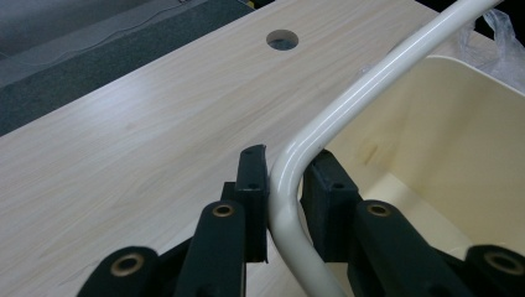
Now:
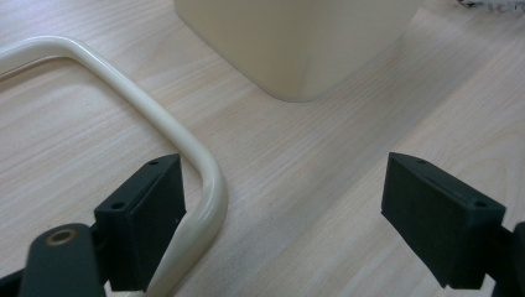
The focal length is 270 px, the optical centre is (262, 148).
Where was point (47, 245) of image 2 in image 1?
on the gripper
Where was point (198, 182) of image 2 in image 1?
out of view
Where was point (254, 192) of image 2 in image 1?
out of view
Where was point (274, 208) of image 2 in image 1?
out of view
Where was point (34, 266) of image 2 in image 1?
on the gripper
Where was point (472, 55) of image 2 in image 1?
out of view
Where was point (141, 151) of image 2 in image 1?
out of view
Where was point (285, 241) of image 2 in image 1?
out of view
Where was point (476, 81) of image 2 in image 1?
out of view
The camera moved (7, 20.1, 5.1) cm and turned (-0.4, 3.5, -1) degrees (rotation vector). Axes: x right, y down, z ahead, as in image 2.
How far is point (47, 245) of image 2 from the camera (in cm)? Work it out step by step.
Match in image 1: it moves with the camera, so can't triangulate
Depth by eye ~ 5.7 cm
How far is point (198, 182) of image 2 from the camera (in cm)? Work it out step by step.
Match in image 1: out of view, so can't triangulate
Depth by eye ~ 13.6 cm
